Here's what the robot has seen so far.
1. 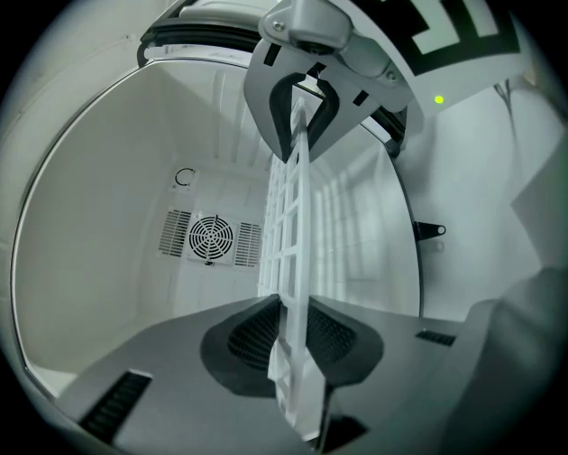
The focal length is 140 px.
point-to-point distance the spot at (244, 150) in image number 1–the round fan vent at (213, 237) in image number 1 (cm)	18
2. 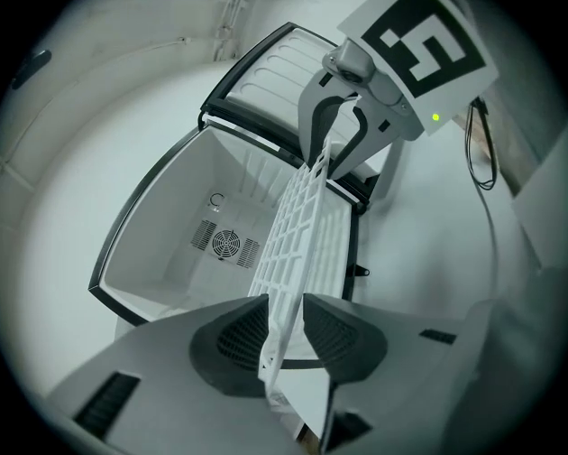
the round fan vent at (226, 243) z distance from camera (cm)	39
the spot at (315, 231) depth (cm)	12
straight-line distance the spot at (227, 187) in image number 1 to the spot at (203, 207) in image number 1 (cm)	7
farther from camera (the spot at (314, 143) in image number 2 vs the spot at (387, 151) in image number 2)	spot at (387, 151) in image number 2
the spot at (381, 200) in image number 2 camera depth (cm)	31
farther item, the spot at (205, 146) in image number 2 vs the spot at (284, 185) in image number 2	spot at (284, 185) in image number 2
